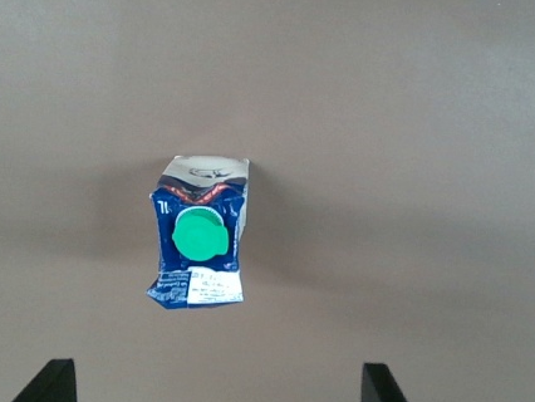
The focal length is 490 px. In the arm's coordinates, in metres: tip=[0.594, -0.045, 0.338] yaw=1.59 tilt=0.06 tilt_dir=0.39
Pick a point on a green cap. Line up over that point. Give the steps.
Green cap: at (200, 236)
Spot straight below the gripper: (231, 246)
Gap right in the picture ≈ -0.020 m
Gap up in the picture ≈ 0.008 m
Picture right, in the arm's axes = (cos(yaw), sin(yaw)) = (cos(1.59), sin(1.59)) = (-0.019, 1.000)
Picture up, in the arm's axes = (-sin(yaw), cos(yaw)) = (-1.000, -0.019)
Move = gap right * picture right + gap up * picture up = -0.020 * (-0.019, 1.000) + 0.008 * (-1.000, -0.019) = (-0.008, -0.020) m
Target = tip + move = (0.594, -0.045) + (-0.008, -0.020) = (0.586, -0.065) m
Distance to move = sqrt((-0.008)^2 + (-0.020)^2) = 0.022 m
Lined up to begin with (within 0.02 m)? 0.022 >= 0.02, so no
